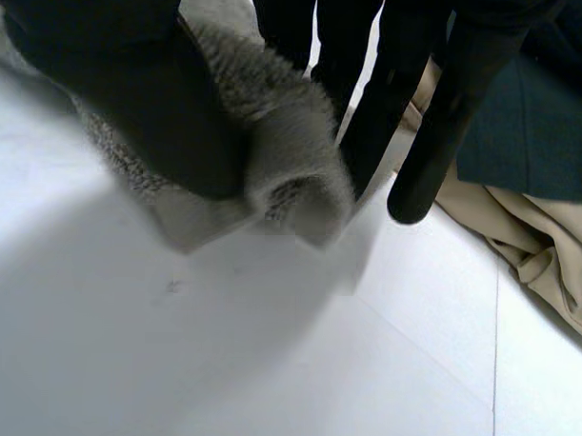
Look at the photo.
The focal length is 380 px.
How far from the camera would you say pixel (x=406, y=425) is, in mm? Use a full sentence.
The camera sees pixel (x=406, y=425) at a depth of 134 millimetres.
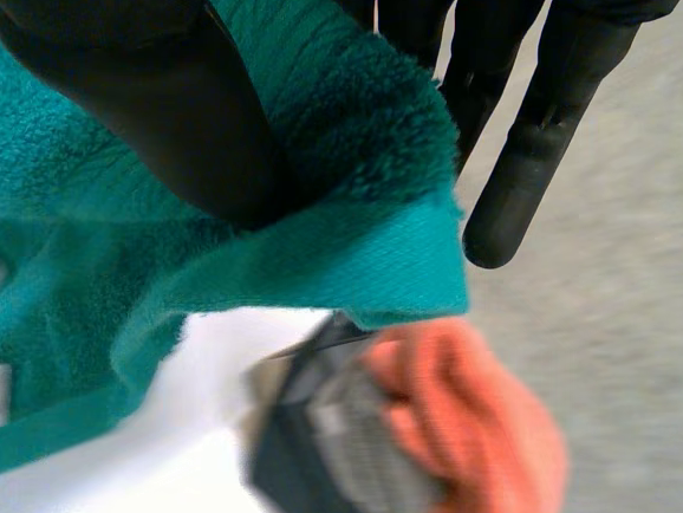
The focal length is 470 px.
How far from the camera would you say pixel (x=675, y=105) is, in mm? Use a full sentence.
The camera sees pixel (x=675, y=105) at a depth of 549 millimetres.
